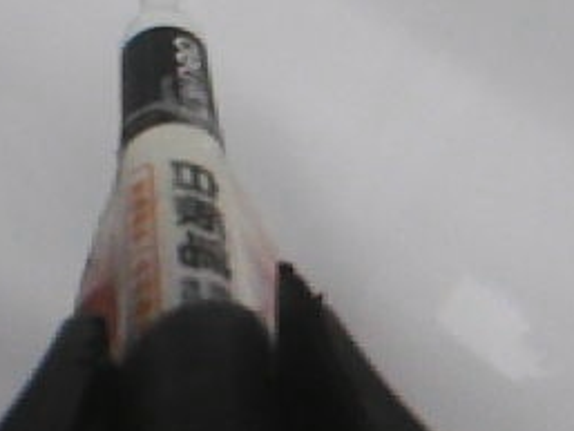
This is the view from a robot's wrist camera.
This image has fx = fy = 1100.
| less depth (the spot at pixel (425, 23) vs the marker seen at (170, 166)) | The marker seen at (170, 166) |
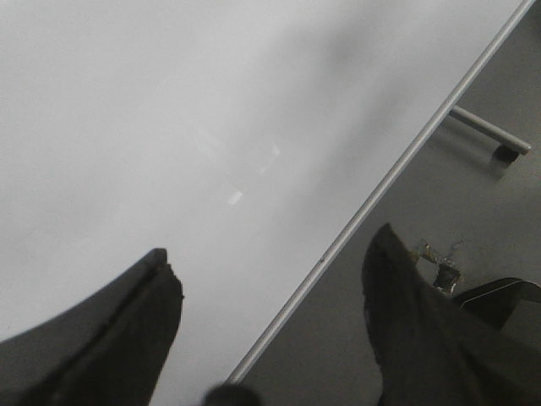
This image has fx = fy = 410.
| less depth (the whiteboard seen at (169, 109) vs the metal bar seen at (478, 131)) | The whiteboard |
